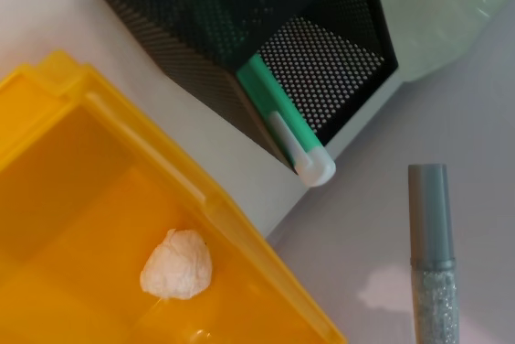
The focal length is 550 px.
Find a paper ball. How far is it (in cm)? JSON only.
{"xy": [175, 265], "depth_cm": 33.1}
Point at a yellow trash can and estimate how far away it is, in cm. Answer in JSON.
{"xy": [63, 178], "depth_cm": 28.8}
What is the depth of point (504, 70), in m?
0.465
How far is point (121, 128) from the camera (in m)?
0.209
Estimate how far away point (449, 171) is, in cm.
43.7
